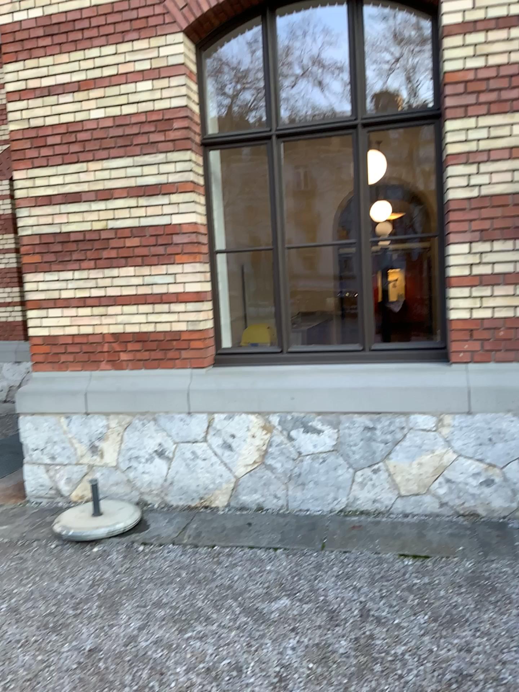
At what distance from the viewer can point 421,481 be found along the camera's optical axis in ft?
12.5

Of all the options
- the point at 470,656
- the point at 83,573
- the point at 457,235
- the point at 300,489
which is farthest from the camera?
the point at 300,489

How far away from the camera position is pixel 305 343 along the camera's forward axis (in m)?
4.25

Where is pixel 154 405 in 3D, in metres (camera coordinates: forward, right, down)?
(4.19, -0.76, 0.49)

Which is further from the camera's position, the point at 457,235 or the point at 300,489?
the point at 300,489

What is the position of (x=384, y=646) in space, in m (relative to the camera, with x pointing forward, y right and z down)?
(2.51, 0.55, 1.35)

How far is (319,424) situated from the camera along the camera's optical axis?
3.91 meters

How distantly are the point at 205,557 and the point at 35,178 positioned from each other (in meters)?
3.00

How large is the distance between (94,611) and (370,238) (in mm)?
2921

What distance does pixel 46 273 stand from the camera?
14.4 ft

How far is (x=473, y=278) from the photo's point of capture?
370 centimetres

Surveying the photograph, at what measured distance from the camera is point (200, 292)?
423 cm

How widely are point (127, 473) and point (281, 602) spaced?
1811 millimetres

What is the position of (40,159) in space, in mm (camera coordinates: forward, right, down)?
(4309, -1640, -1347)

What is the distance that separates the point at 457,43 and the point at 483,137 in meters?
0.62

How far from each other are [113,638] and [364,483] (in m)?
1.89

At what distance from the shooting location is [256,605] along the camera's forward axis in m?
2.90

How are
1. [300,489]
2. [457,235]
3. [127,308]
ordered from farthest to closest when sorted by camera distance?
1. [127,308]
2. [300,489]
3. [457,235]

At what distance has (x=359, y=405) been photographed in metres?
3.85

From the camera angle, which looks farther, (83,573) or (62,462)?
(62,462)

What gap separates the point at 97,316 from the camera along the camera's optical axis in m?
4.34

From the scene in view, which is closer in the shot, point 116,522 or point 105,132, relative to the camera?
point 116,522

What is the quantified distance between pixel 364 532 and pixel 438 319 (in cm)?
149
